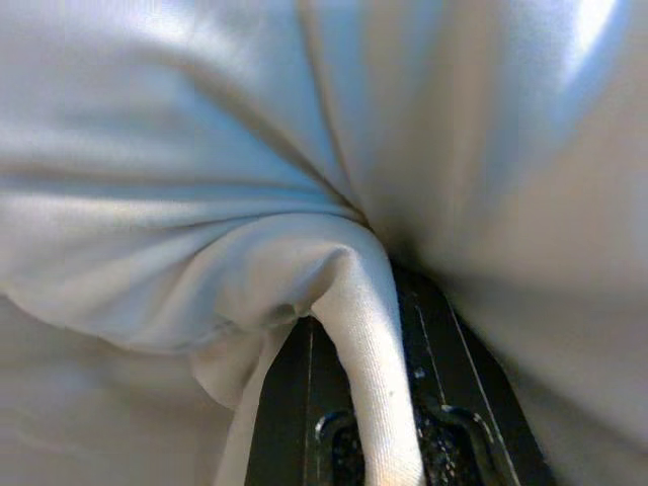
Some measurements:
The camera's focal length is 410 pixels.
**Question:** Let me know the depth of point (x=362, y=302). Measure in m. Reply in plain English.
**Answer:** Maybe 0.061 m.

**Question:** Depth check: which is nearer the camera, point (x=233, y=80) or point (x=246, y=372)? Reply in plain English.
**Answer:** Point (x=233, y=80) is in front.

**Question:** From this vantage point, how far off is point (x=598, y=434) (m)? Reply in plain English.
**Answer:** About 0.064 m from the camera.

